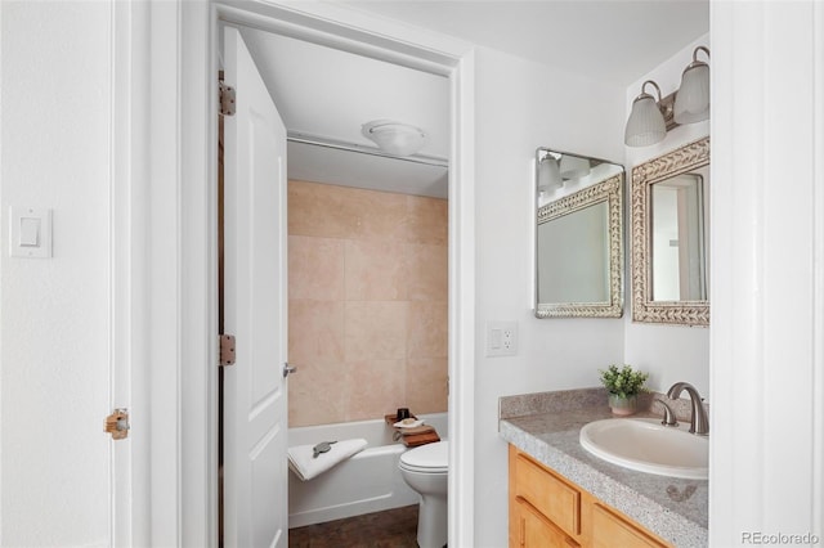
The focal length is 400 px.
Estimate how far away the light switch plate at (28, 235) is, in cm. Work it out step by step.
Edges: (30, 207), (30, 258)
Actual span: about 11.0 cm
Span in the image = 258 - 207 = 51 px
Distance = focal length * actual span / span in the image = 400 * 11.0 / 51 = 86.3 cm
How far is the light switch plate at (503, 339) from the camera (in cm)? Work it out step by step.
Edges: (500, 321), (500, 356)
Actual span: about 11.9 cm
Span in the image = 356 - 321 = 35 px
Distance = focal length * actual span / span in the image = 400 * 11.9 / 35 = 136.0 cm
